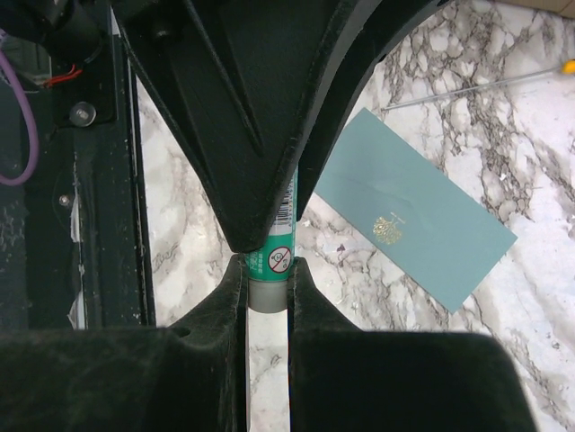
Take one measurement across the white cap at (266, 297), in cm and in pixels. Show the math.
Physical span ≈ 1.2 cm
Edges: (266, 313), (268, 282)
Span in the image = √((268 - 266)² + (313 - 282)²) = 31 px
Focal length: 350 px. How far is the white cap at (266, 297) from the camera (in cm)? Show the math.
Distance from the camera = focal length · physical span / span in the image = 350 · 1.2 / 31 = 13.5 cm
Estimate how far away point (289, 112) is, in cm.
10.2
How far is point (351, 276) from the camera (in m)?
0.380
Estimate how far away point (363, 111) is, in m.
0.402
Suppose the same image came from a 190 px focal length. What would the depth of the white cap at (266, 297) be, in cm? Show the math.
Distance from the camera = focal length · physical span / span in the image = 190 · 1.2 / 31 = 7.4 cm
